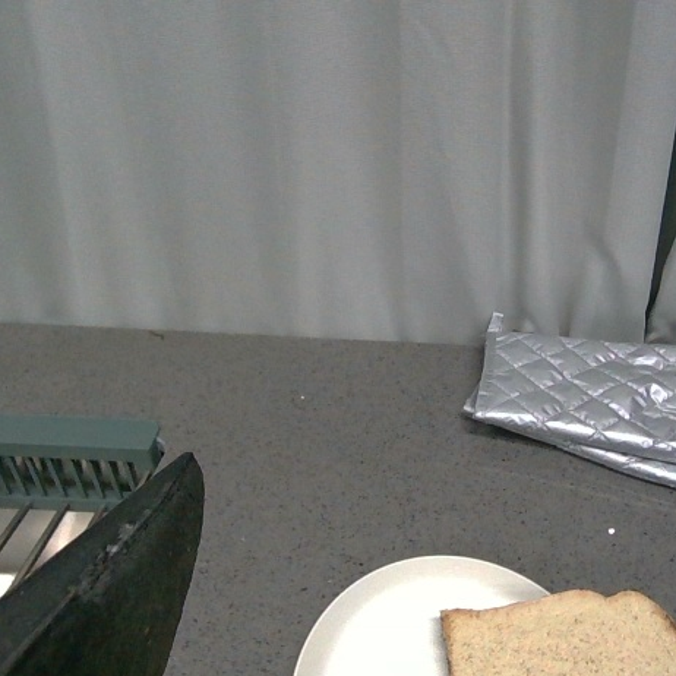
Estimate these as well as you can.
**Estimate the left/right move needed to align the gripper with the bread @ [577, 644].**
4.0 in right to line up with the bread @ [577, 644].

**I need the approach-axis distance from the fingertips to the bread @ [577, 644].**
Still 5.2 in.

